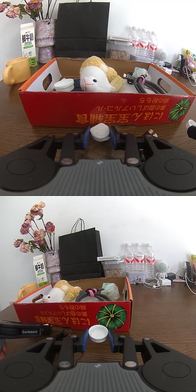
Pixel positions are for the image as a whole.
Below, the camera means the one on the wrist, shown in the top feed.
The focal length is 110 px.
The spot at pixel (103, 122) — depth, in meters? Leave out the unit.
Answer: 0.177
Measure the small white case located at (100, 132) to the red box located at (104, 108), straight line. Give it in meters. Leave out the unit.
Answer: 0.039
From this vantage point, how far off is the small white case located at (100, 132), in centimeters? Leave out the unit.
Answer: 13.3
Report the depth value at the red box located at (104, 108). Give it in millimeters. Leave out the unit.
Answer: 161
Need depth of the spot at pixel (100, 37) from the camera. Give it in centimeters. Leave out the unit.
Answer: 48.0
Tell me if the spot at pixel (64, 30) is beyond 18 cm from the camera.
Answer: yes
